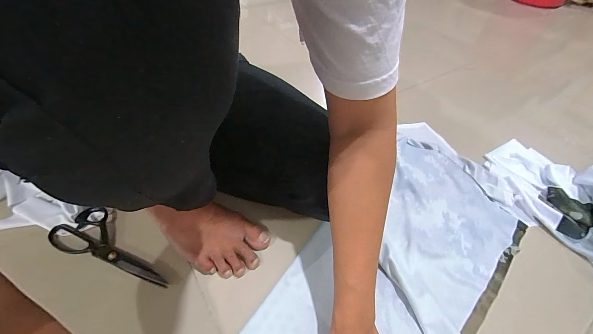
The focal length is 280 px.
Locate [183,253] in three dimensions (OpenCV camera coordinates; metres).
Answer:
(-0.177, 0.136, 0.440)

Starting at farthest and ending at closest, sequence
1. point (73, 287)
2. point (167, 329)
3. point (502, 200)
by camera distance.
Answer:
point (502, 200)
point (73, 287)
point (167, 329)

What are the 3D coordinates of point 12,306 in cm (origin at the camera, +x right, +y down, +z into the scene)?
(-22.9, 11.2, 22.6)

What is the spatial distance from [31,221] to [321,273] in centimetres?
49.5

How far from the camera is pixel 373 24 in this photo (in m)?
0.26

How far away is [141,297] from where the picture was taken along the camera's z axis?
0.41 m

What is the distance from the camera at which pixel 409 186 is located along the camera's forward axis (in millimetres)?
553

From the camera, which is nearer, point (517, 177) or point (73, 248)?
point (73, 248)

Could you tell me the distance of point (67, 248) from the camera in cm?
44.2

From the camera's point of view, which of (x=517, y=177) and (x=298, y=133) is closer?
(x=298, y=133)

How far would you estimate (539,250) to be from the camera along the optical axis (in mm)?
503

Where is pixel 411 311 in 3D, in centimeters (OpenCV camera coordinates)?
(17.0, 21.3, 41.5)

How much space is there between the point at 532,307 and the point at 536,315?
0.01 m

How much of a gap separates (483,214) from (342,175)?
35.4cm

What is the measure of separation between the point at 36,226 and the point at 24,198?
0.192ft

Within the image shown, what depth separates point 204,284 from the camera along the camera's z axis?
429 millimetres

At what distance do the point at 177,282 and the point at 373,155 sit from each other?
34.6cm

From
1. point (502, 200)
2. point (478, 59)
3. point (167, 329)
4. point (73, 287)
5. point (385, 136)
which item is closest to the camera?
point (385, 136)

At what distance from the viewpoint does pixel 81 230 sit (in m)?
0.47

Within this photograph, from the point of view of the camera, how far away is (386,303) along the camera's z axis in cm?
42.0

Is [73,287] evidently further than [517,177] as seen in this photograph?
No

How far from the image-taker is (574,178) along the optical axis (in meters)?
0.59

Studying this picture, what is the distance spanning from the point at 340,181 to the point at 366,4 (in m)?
0.19
